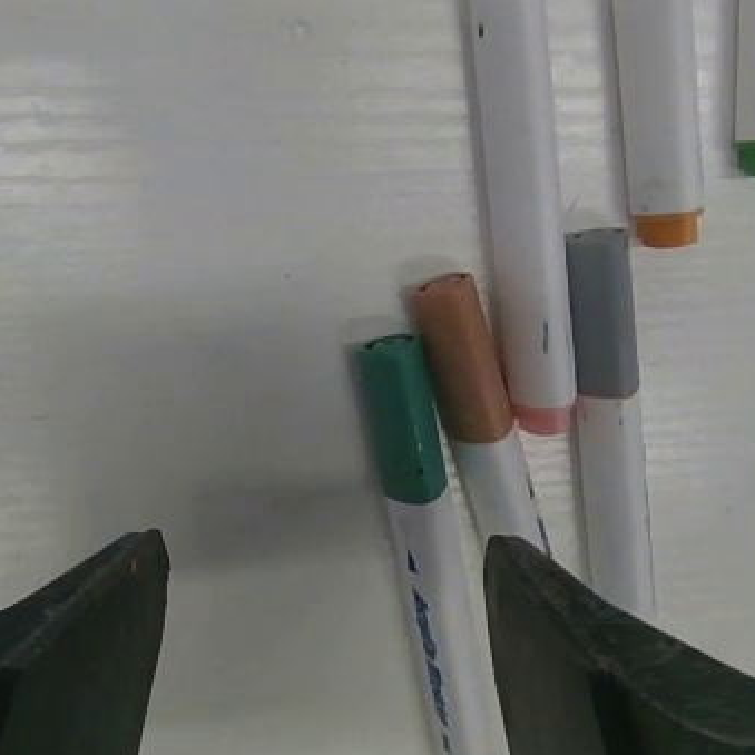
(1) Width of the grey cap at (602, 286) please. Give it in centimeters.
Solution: Approximately 1.1 cm.
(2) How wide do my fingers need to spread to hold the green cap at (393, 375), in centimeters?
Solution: 1.2 cm wide.
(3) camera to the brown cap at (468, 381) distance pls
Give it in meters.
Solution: Estimated at 0.161 m.
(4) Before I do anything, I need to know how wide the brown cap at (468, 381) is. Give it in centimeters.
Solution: Something like 1.2 cm.
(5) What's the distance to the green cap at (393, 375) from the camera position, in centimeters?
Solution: The depth is 15.9 cm.
